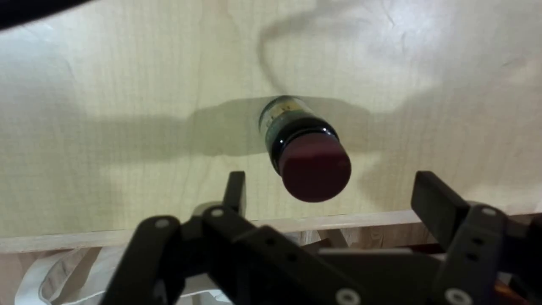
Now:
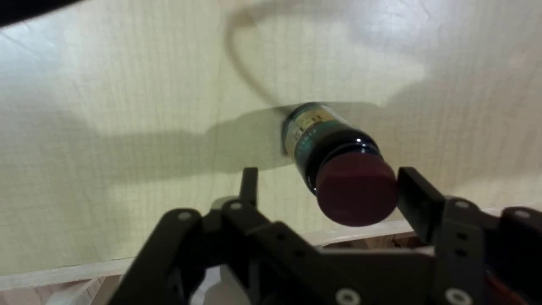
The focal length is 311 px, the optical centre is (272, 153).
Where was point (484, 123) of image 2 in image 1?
[445, 126]
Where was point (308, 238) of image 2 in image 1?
[278, 224]
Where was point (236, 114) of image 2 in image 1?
[214, 102]
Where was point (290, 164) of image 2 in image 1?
[263, 152]
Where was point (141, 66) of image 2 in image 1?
[129, 52]
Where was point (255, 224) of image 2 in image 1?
on the gripper
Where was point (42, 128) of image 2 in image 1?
[36, 103]
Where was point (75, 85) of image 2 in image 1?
[68, 65]
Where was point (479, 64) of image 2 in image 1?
[440, 71]
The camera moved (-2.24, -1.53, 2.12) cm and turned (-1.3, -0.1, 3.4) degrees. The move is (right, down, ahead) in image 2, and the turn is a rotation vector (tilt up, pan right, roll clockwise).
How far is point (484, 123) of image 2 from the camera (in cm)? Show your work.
In image 1: (445, 126)
Lens distortion: small
Corrected for the turn = (445, 126) rotated by (1.3, 0.1, -3.4) degrees = (444, 109)
Parallax in x = 444 - 484 = -40 px
Pixels from centre = 444 - 272 = 172 px
Depth = (focal length · move right - pixels from centre · move ahead) / parallax = (311 · (-2.24) - 172 · 2.12) / (-40) = (-696.64 - 364.64) / (-40) = -1061.28 / (-40) = 26.5 cm
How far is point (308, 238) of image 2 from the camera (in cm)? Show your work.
In image 1: (278, 224)
Lens distortion: small
Corrected for the turn = (278, 224) rotated by (1.3, 0.1, -3.4) degrees = (282, 216)
Parallax in x = 282 - 308 = -26 px
Pixels from centre = 282 - 272 = 10 px
Depth = (focal length · move right - pixels from centre · move ahead) / parallax = (311 · (-2.24) - 10 · 2.12) / (-26) = (-696.64 - 21.2) / (-26) = -717.84 / (-26) = 27.6 cm
